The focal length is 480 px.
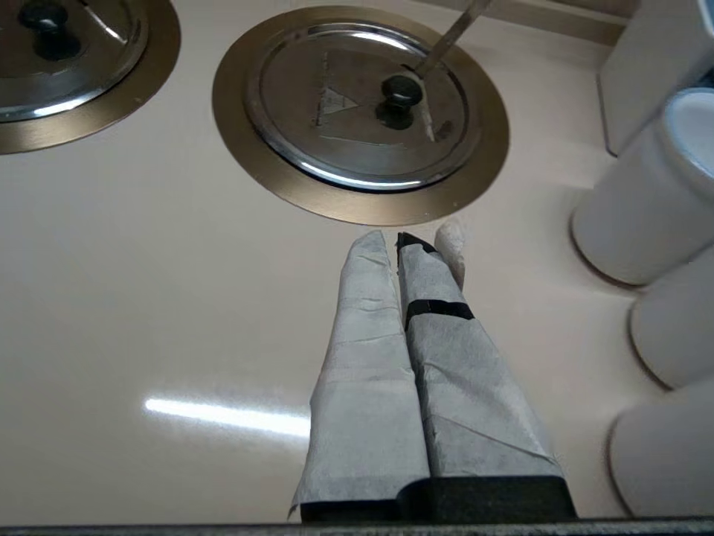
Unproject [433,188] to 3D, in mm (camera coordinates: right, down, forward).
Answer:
(72, -74, 449)

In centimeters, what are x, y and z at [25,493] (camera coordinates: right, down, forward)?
(-19.9, 13.5, 28.4)

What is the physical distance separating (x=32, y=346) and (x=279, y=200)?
0.685 ft

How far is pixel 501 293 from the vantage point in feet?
1.343

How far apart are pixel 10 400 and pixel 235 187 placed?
0.220m

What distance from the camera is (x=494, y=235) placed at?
438mm

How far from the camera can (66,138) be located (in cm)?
39.8

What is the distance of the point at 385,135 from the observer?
0.464 metres

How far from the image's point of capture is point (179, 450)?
308 millimetres

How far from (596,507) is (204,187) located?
1.272 feet

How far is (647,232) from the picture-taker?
1.223ft

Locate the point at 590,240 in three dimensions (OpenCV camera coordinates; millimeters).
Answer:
(206, -24, 420)

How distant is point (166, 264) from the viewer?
36.3cm

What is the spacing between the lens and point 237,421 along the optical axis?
0.322 metres

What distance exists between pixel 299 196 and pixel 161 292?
0.139 m

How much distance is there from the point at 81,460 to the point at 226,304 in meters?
0.134

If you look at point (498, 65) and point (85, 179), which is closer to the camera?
point (85, 179)

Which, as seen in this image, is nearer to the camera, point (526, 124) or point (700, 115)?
point (700, 115)

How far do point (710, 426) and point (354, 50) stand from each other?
1.504 ft

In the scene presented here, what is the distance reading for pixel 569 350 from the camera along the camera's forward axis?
0.392m
